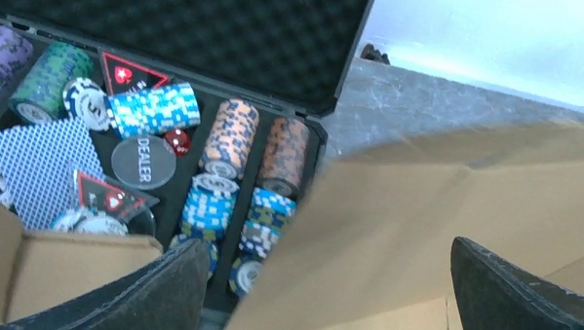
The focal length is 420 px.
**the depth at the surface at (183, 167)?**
approx. 14.8 in

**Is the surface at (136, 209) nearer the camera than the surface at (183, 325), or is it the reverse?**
the surface at (183, 325)

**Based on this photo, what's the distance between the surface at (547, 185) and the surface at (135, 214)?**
approx. 11.7 in

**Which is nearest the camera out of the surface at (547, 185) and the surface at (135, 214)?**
the surface at (547, 185)

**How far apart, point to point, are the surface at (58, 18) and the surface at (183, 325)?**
approx. 15.9 in

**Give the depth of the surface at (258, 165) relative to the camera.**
approx. 15.4 in

